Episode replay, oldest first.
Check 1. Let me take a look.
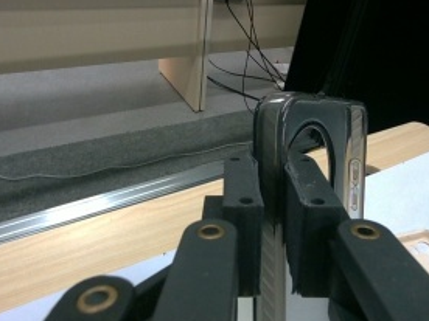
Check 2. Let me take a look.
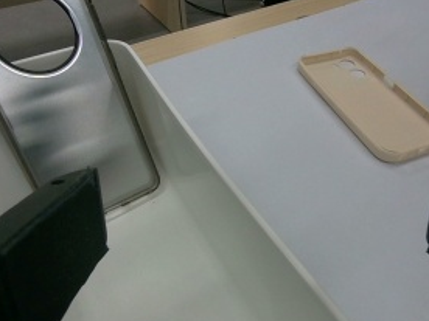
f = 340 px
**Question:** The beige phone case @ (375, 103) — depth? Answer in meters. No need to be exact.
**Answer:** Somewhere near 0.3 m.

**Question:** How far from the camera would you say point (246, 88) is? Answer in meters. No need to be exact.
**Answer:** It's 0.4 m away.

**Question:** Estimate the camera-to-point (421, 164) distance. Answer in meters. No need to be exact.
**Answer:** Somewhere near 0.3 m.

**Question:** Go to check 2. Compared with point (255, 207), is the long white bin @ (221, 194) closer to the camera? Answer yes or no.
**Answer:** Yes.

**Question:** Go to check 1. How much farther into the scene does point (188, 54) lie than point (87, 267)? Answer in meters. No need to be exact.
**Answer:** Close to 1.3 m.

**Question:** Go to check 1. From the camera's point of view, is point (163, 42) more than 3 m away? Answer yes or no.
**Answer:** No.

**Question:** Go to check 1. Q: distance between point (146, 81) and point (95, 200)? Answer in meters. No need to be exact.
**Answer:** Around 1.0 m.

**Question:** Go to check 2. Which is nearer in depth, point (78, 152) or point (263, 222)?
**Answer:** Point (263, 222), by the look of it.

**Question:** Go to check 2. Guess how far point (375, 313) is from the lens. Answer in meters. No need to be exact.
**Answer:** 0.2 m or so.

